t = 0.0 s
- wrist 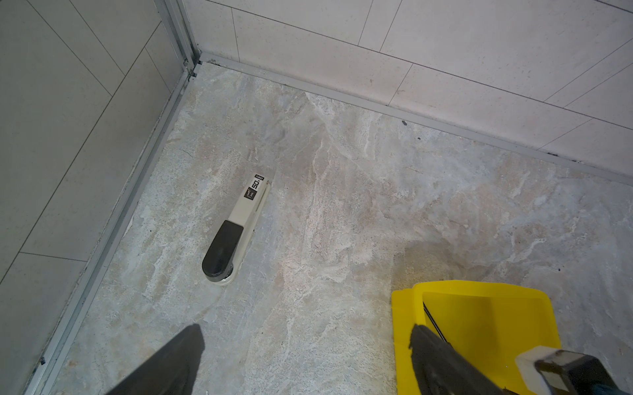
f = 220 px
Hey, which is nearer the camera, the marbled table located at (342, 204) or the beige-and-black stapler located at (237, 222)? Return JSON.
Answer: {"value": "beige-and-black stapler"}
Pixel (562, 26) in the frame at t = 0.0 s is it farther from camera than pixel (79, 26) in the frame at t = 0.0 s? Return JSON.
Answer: {"value": true}
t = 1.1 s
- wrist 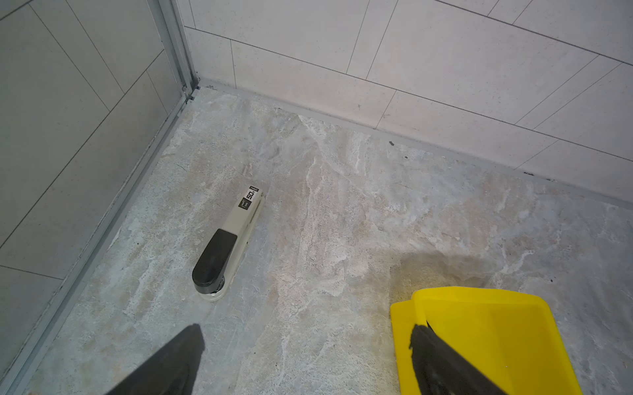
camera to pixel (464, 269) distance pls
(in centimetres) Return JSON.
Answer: {"value_cm": 35.0}
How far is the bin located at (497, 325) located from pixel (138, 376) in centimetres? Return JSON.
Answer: {"value_cm": 42.1}
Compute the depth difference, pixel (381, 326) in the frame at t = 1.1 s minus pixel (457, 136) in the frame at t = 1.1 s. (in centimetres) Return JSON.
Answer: {"value_cm": -16.2}
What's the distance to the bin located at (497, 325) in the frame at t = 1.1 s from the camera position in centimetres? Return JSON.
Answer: {"value_cm": 31.5}
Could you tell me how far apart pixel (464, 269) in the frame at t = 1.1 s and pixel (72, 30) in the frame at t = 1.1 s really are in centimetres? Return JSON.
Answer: {"value_cm": 58.2}
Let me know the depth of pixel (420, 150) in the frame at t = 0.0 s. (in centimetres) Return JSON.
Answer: {"value_cm": 40.4}
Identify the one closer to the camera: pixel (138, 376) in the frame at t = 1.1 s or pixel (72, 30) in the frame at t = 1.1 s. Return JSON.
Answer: {"value": "pixel (138, 376) in the frame at t = 1.1 s"}
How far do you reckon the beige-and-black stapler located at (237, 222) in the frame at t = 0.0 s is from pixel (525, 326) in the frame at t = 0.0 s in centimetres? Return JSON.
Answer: {"value_cm": 39.2}
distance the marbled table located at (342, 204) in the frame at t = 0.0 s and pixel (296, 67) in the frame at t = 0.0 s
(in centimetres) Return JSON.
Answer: {"value_cm": 25.6}
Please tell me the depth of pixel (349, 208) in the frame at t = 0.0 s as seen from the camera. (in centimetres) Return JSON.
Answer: {"value_cm": 35.0}
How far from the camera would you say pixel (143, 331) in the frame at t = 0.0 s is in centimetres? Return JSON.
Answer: {"value_cm": 26.7}
